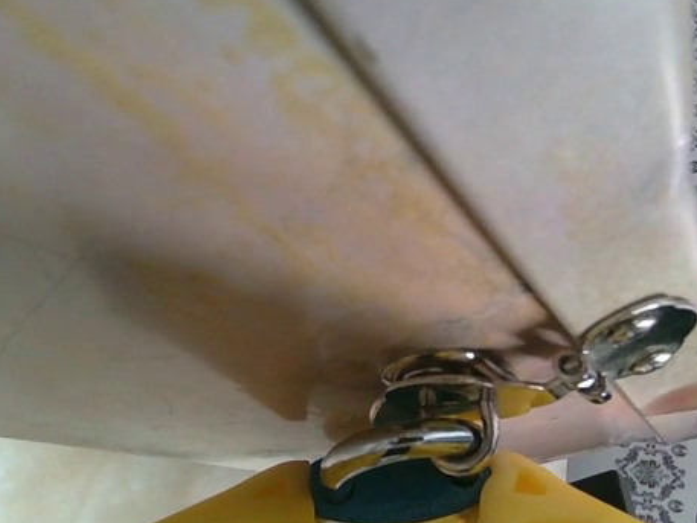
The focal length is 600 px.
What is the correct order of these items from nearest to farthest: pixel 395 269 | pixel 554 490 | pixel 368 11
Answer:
pixel 368 11, pixel 395 269, pixel 554 490

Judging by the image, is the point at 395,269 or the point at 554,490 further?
the point at 554,490

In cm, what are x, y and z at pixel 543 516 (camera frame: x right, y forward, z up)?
(2.4, 7.1, -3.1)

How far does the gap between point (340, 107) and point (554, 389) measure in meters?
0.054

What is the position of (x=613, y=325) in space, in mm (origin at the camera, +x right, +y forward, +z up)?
(30, 66, -7)

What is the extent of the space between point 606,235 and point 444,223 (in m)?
0.015

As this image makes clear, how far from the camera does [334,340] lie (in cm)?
7.0

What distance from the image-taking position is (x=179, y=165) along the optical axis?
0.144 ft

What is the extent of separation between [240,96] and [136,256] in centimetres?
2.2

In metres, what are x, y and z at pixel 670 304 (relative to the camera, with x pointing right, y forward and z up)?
(0.034, 0.062, -0.005)

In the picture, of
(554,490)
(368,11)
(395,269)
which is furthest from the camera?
(554,490)

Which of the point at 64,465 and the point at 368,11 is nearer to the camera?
the point at 368,11

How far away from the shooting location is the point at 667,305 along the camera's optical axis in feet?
0.202

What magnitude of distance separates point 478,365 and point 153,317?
38mm

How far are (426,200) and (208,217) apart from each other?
0.018 m

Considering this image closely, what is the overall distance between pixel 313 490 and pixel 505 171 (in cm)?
5.5

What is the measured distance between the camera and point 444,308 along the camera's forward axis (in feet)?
0.207

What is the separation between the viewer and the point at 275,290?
0.060 metres

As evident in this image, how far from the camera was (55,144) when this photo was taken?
0.138 feet

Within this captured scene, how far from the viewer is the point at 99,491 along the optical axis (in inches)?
6.62

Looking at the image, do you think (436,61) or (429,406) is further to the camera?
(429,406)

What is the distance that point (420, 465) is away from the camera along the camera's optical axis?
0.076 meters

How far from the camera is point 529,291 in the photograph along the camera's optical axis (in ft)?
0.198
